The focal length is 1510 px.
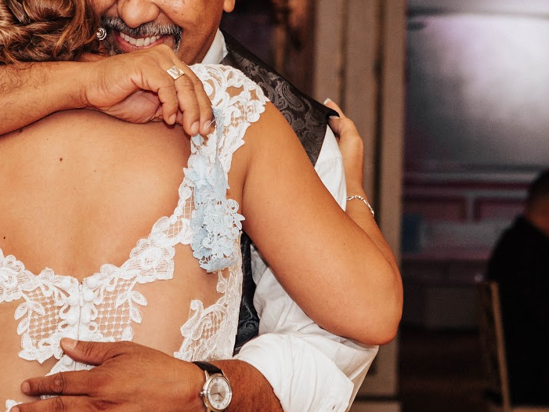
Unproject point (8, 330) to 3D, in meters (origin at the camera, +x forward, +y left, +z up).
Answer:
(1.61, 0.29, -0.13)

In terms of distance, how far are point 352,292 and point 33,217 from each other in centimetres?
35

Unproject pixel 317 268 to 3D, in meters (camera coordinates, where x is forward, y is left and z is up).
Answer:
(1.64, -0.05, -0.07)

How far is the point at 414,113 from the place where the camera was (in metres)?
14.5

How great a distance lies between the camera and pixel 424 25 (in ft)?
47.2

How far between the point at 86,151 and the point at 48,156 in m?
0.04

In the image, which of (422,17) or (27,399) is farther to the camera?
(422,17)

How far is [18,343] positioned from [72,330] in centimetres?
6

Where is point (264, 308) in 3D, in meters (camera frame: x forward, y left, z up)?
(1.81, 0.01, -0.12)

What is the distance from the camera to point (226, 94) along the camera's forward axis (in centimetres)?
159

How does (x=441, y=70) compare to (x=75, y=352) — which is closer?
(x=75, y=352)

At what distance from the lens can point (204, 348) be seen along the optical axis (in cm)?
167

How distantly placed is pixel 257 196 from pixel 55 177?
0.22 metres

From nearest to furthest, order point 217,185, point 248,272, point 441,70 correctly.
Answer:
1. point 217,185
2. point 248,272
3. point 441,70

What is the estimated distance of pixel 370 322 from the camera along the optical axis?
1.66 meters

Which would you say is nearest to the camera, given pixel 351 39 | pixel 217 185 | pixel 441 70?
pixel 217 185

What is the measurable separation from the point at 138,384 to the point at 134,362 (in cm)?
3

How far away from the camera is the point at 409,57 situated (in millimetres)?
14268

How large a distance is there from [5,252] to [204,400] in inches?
10.4

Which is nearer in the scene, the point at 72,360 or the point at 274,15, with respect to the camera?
the point at 72,360

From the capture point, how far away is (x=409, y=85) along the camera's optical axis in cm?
1450

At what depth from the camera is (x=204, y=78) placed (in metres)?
1.59

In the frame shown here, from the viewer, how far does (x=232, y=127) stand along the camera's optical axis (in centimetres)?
159
